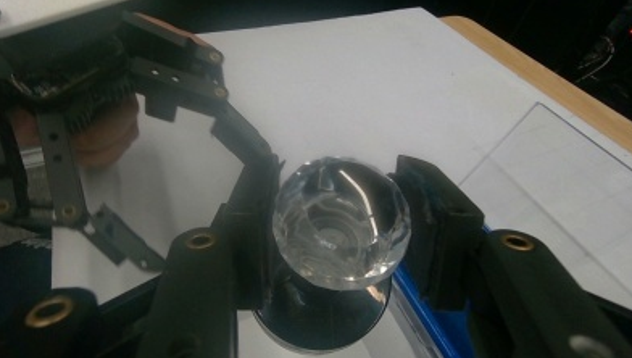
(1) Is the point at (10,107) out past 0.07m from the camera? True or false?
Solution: True
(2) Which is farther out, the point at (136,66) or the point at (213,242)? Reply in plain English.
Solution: When the point at (136,66) and the point at (213,242) are compared by camera distance, the farther is the point at (136,66).
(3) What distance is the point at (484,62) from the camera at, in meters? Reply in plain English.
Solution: The camera sees the point at (484,62) at a depth of 0.45m.
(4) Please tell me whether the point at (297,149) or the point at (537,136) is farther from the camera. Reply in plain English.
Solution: Depth comparison of the point at (297,149) and the point at (537,136): the farther is the point at (297,149).
